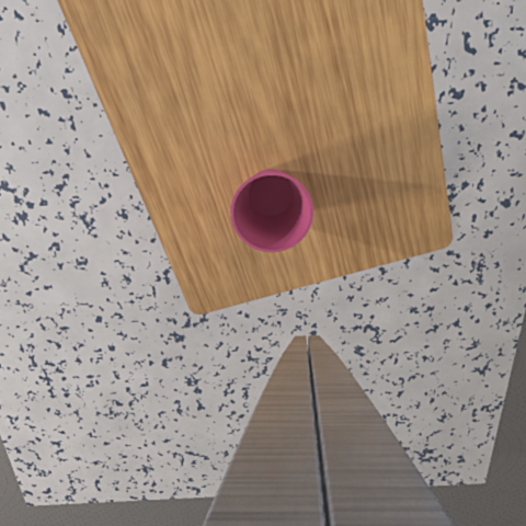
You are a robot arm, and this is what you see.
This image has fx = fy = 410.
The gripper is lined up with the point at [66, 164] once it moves 26cm left and 4cm up.
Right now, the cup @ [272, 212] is 33cm from the gripper tips.
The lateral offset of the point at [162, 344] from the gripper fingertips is 17cm left.
